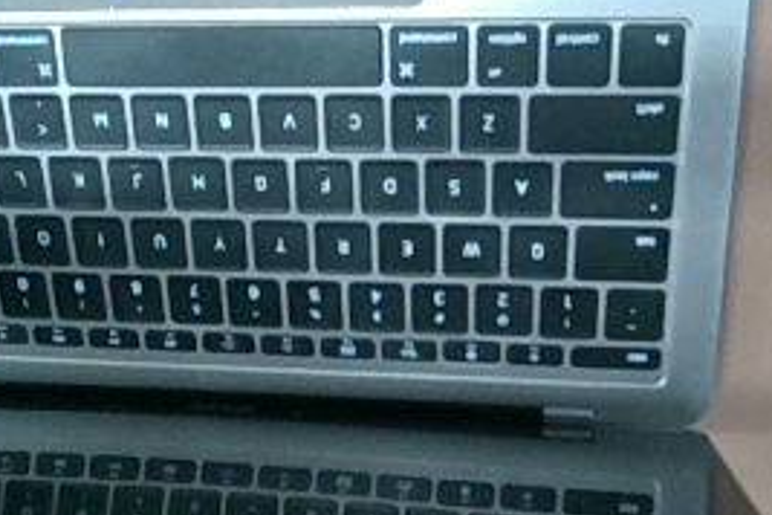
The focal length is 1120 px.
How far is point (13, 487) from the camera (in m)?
0.26
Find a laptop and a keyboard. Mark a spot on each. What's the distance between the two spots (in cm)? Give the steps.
Laptop: pixel (232, 33), depth ≈ 31.0 cm
Keyboard: pixel (406, 198), depth ≈ 32.1 cm
Offset in the image plane ≈ 6.6 cm
Depth offset = 32.1 - 31.0 = 1.1 cm
Straight-line distance = √(offset in the image plane² + depth offset²) = √(6.6² + 1.1²) = 6.7 cm
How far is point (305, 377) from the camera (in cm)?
34.8
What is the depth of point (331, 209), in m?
0.33
